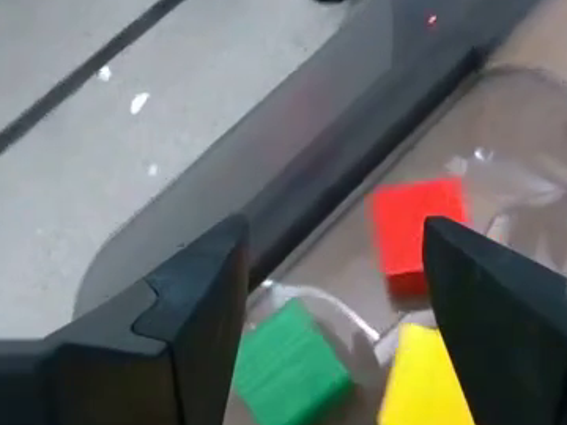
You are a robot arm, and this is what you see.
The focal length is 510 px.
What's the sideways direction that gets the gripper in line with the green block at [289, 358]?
left
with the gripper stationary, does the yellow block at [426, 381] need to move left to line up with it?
yes
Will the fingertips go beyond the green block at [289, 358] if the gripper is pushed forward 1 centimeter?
no
